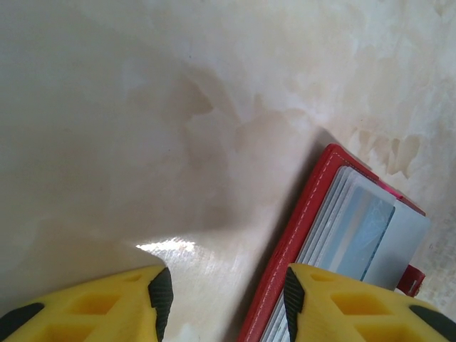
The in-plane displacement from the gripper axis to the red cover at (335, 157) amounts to 2 inches to the right and 1 inch up.
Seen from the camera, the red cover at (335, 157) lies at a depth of 4 inches.
